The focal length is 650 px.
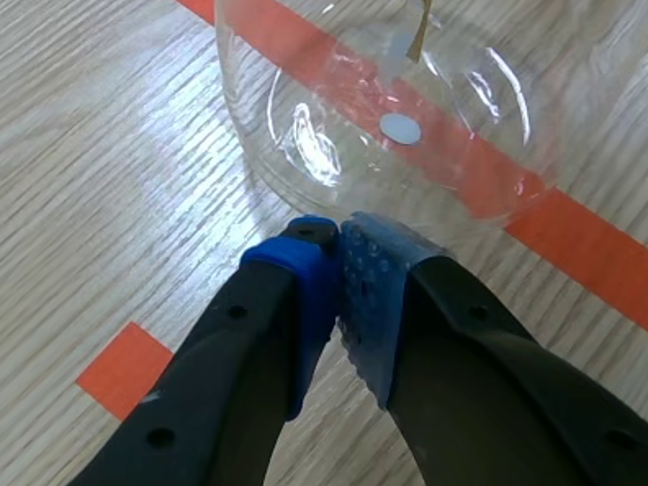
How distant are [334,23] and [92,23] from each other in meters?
0.078

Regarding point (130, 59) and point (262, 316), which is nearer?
point (262, 316)

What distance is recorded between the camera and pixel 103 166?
0.179 m

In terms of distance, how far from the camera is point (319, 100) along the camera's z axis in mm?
188

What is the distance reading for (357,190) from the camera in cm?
17.6

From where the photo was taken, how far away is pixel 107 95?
0.189 m

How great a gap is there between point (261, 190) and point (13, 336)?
74 millimetres

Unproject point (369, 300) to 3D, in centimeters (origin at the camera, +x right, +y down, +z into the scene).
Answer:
(0.9, 1.2, 13.6)

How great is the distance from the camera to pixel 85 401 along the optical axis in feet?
0.501

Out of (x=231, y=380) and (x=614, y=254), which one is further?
(x=614, y=254)

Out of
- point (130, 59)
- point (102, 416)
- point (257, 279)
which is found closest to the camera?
point (257, 279)

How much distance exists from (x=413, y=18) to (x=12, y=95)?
126 millimetres

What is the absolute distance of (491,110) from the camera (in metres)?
0.186

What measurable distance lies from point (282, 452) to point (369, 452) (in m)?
0.020

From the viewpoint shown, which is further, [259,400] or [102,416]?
[102,416]

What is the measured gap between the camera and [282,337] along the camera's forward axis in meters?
0.115

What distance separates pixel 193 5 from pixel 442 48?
0.081 meters

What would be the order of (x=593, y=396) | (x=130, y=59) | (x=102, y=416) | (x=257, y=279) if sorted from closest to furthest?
(x=593, y=396)
(x=257, y=279)
(x=102, y=416)
(x=130, y=59)

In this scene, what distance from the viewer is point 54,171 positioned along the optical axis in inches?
7.03

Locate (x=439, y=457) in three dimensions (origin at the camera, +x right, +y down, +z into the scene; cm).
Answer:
(2.0, 3.8, 11.7)

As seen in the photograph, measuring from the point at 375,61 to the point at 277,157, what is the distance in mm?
44

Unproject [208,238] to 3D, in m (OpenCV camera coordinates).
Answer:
(-0.031, -0.001, 0.170)

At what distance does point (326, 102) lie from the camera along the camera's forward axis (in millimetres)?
187
